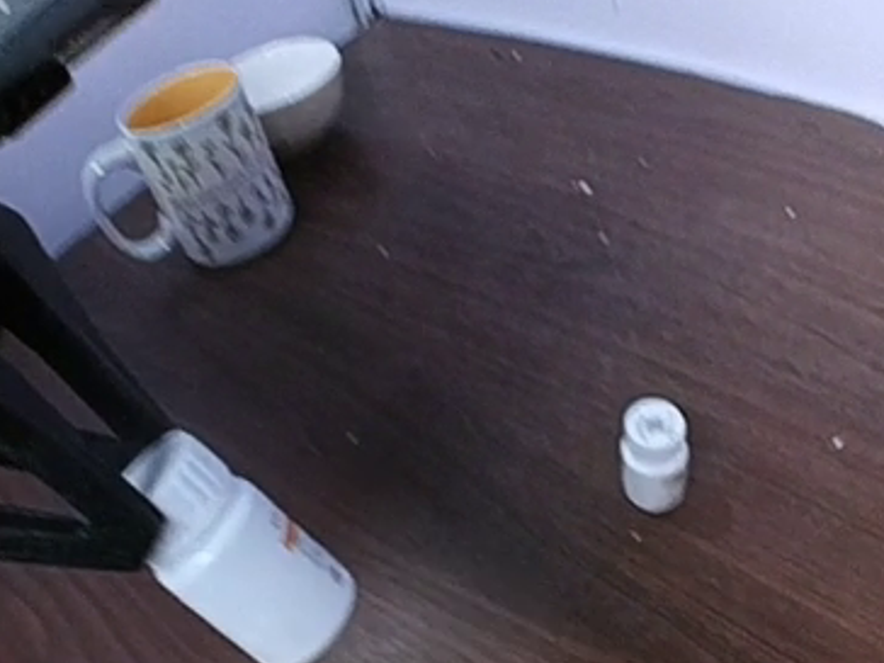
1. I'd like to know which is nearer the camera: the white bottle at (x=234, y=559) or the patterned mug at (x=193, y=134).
white bottle
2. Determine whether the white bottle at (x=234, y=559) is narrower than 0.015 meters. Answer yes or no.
no
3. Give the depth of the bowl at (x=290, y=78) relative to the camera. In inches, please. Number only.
25.0
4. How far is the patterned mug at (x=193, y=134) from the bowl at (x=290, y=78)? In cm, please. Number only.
18.0
